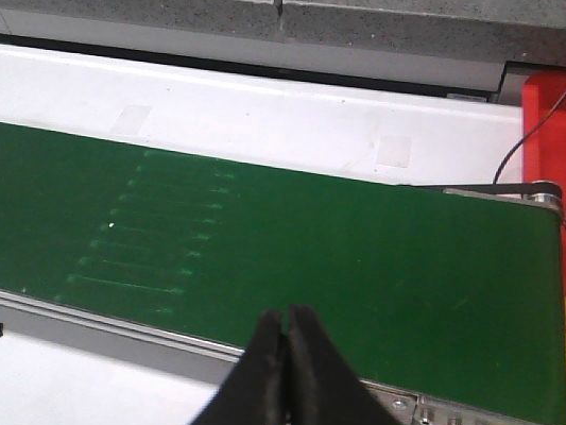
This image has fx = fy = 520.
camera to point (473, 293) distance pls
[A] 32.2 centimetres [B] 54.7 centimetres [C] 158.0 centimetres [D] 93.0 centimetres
[A]

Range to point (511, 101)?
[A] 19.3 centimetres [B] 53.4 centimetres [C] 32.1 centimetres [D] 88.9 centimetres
[B]

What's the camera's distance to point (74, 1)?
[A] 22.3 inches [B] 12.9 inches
[A]

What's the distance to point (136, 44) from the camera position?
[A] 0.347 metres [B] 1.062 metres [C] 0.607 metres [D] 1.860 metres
[C]

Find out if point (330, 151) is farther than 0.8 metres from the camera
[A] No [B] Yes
[A]

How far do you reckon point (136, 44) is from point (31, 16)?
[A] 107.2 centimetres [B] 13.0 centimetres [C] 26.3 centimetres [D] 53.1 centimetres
[B]

